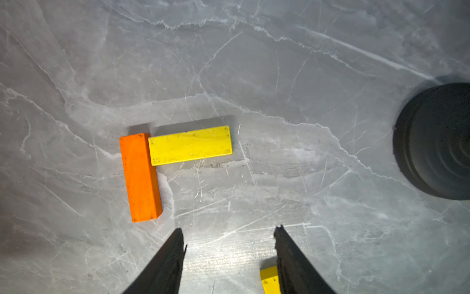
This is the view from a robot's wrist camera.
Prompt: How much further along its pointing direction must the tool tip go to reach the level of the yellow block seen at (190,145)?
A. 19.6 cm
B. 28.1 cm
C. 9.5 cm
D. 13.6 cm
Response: C

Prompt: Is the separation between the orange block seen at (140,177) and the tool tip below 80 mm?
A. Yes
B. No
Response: B

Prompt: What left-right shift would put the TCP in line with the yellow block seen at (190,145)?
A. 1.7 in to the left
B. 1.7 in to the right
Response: A

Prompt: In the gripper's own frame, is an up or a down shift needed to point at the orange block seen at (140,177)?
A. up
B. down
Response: B

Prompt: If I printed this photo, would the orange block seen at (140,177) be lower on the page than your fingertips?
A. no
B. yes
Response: A

